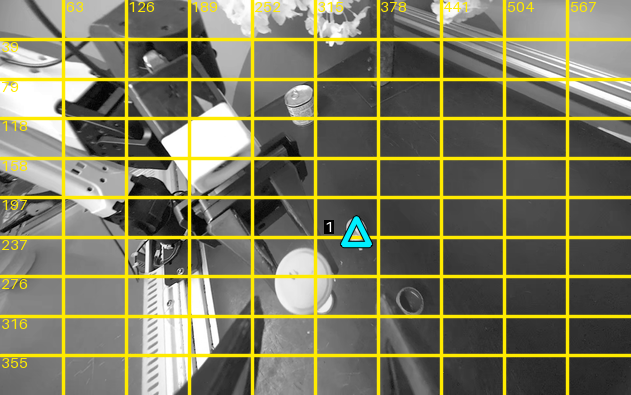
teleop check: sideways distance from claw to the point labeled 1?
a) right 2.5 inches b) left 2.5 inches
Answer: a) right 2.5 inches
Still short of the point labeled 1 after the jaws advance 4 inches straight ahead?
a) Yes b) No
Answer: a) Yes
